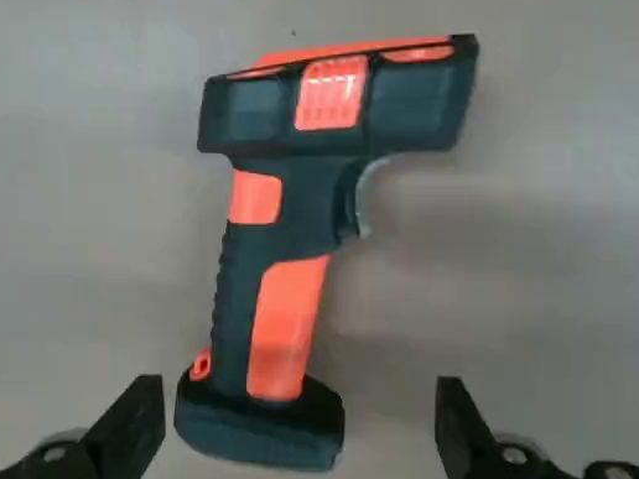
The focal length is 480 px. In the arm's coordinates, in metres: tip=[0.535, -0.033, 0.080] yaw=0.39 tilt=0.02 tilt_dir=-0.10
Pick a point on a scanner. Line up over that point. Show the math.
Scanner: pixel (289, 235)
Spot straight below the gripper: (307, 344)
Gap right in the image ≈ -0.006 m
Gap up in the image ≈ 0.045 m
Image right, in the arm's axes = (cos(yaw), sin(yaw)) = (cos(0.39), sin(0.39)) = (0.925, 0.380)
Image up, in the arm's axes = (-sin(yaw), cos(yaw)) = (-0.380, 0.925)
Move = gap right × image right + gap up × image up = -0.006 × (0.925, 0.380) + 0.045 × (-0.380, 0.925) = (-0.023, 0.039) m
Target = tip + move = (0.535, -0.033) + (-0.023, 0.039) = (0.512, 0.006) m
Length of the move = √((-0.023)² + 0.039²) = 0.045 m
Lined up before the move (within 0.02 m)? 0.045 ≥ 0.02, so no
